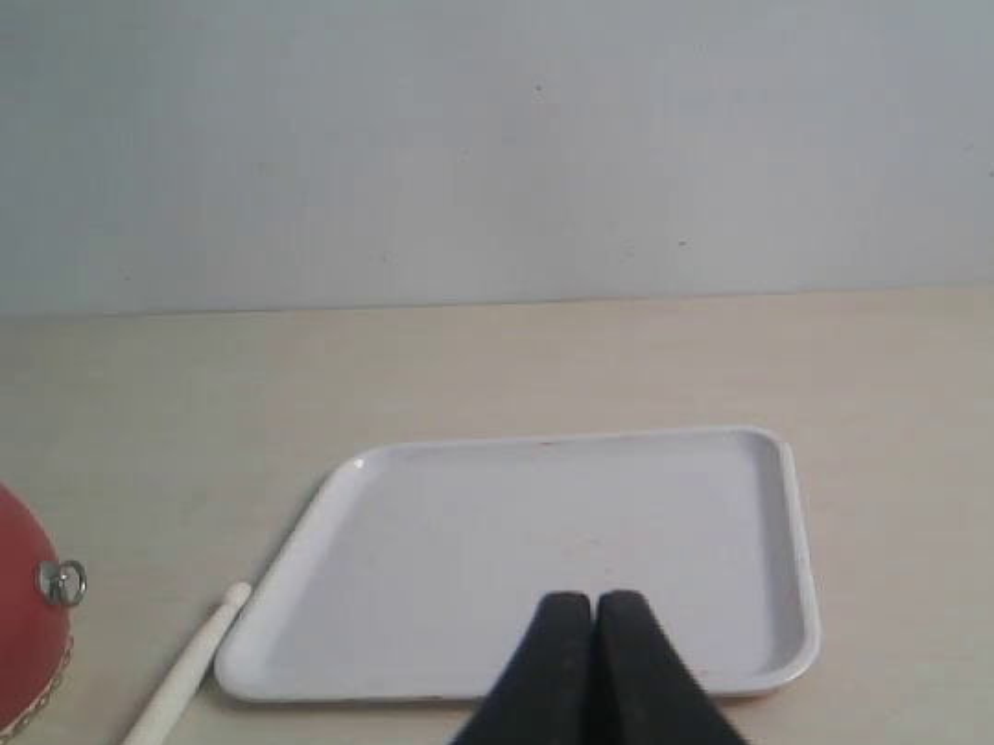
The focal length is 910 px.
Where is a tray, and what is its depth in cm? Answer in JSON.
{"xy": [399, 594], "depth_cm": 43.7}
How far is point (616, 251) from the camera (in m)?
0.700
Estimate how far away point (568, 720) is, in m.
0.085
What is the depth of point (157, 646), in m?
0.433
